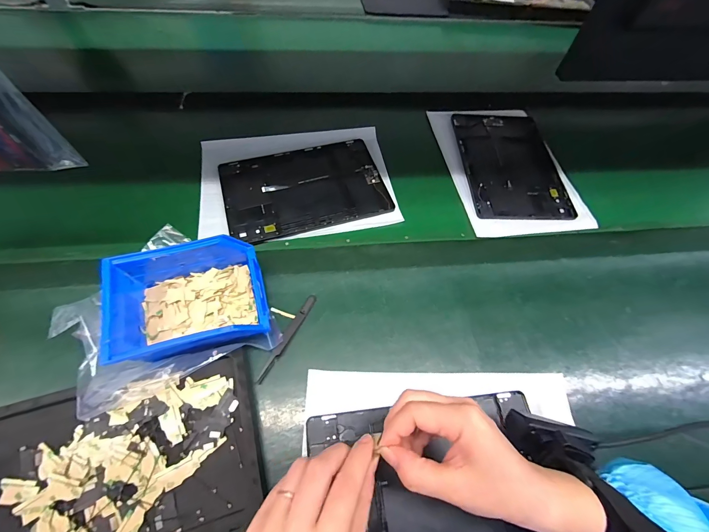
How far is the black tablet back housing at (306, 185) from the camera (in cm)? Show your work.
Edges: (225, 206), (381, 177)
True size parallel to the image plane ≈ 24.0 cm
Apparent size = √((381 − 225)² + (206 − 177)²) = 159 px
Focal length ≈ 310 px
Depth = focal length × true size ÷ apparent size = 310 × 24.0 ÷ 159 = 46.8 cm
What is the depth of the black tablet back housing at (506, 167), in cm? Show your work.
Edges: (452, 115), (575, 217)
True size parallel to the image plane ≈ 26.8 cm
Apparent size = √((575 − 452)² + (217 − 115)²) = 160 px
Depth = focal length × true size ÷ apparent size = 310 × 26.8 ÷ 160 = 51.9 cm
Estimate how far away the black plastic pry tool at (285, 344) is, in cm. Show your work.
Edges: (314, 295), (256, 383)
True size parallel to the image plane ≈ 12.1 cm
Apparent size = √((314 − 256)² + (383 − 295)²) = 105 px
Depth = focal length × true size ÷ apparent size = 310 × 12.1 ÷ 105 = 35.7 cm
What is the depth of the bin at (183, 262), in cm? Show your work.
Edges: (101, 315), (264, 282)
True size parallel to the image plane ≈ 18.3 cm
Apparent size = √((264 − 101)² + (315 − 282)²) = 166 px
Depth = focal length × true size ÷ apparent size = 310 × 18.3 ÷ 166 = 34.2 cm
